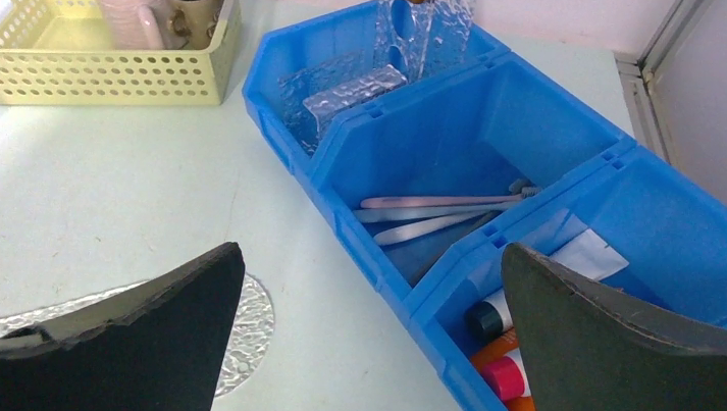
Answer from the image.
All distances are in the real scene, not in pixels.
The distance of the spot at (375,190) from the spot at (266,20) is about 366 millimeters.
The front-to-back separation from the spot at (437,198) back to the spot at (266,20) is 203 millimeters.
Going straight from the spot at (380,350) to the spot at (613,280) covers 228 millimeters.
